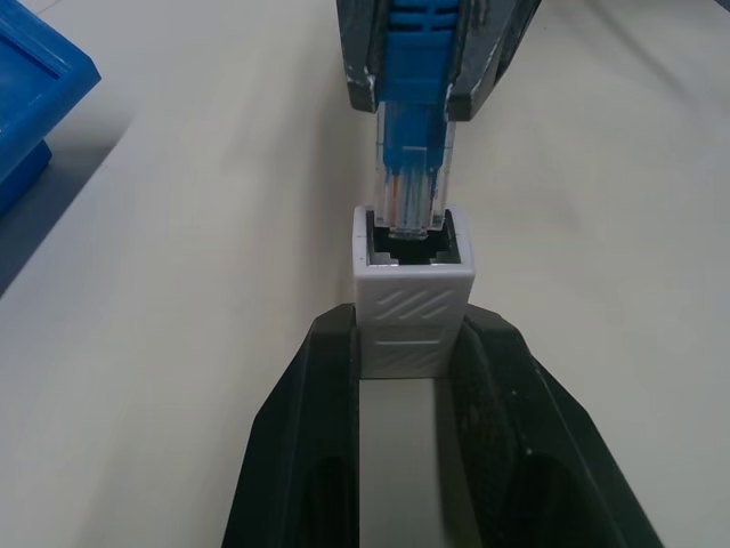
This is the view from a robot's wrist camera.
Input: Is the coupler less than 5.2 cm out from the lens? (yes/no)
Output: No
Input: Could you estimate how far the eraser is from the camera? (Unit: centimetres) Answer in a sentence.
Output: I don't see an eraser.
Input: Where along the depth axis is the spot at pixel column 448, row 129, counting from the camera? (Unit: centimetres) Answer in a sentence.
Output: I'd estimate 7.0 cm.
